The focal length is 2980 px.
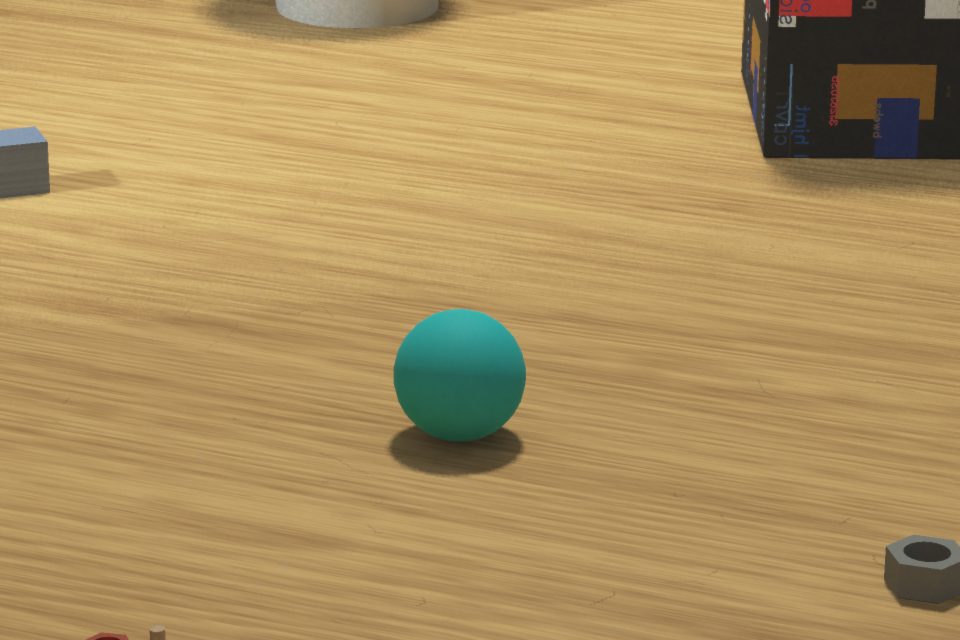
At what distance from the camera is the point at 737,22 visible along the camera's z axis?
1.106 metres

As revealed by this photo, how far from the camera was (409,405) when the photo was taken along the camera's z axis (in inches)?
28.50

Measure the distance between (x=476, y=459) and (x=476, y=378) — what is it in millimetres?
22

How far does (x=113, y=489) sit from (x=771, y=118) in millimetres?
317

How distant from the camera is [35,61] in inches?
41.41

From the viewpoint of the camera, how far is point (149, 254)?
86.3cm

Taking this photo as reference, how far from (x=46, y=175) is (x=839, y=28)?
0.825 ft

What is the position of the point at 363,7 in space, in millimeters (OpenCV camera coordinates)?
(-43, -115, 1092)

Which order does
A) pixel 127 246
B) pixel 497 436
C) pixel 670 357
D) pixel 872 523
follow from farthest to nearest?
pixel 127 246 > pixel 670 357 > pixel 497 436 > pixel 872 523

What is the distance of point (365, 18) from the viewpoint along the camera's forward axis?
43.08 inches

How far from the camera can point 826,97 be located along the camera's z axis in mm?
943

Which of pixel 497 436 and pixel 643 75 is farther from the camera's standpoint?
pixel 643 75

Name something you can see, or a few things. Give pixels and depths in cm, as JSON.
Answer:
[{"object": "nut", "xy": [923, 568], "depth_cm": 65.0}]

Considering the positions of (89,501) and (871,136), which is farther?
(871,136)

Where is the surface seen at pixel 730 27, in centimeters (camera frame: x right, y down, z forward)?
(9.3, -10.8, 109.9)

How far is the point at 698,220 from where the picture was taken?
89.4 centimetres

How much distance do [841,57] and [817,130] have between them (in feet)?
0.082

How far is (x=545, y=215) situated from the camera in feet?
2.944
